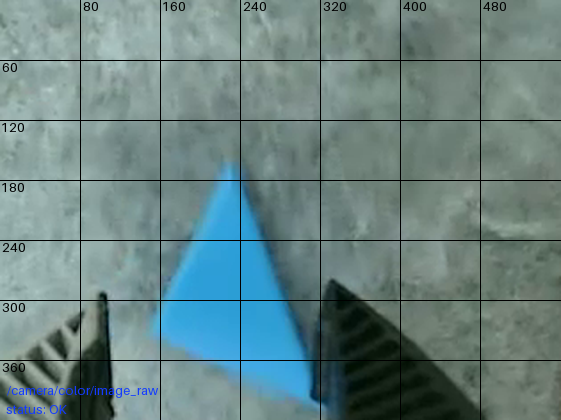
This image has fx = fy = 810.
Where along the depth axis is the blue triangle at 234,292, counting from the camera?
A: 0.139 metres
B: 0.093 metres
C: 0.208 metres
A
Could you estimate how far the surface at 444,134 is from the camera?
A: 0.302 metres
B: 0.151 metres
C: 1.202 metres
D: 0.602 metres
B
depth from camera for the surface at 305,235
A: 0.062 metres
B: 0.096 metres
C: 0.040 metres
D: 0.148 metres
D
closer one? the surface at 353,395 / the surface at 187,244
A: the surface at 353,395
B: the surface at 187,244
A
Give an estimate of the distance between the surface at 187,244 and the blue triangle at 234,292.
0.013 metres
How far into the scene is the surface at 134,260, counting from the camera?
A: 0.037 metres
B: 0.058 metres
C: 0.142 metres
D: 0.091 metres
C
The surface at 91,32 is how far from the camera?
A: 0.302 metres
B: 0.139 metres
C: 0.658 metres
B
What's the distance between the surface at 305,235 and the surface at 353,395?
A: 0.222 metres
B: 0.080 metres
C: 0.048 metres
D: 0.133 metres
C
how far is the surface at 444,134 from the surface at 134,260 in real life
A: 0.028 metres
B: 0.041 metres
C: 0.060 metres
C
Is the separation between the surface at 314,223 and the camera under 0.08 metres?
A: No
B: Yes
A
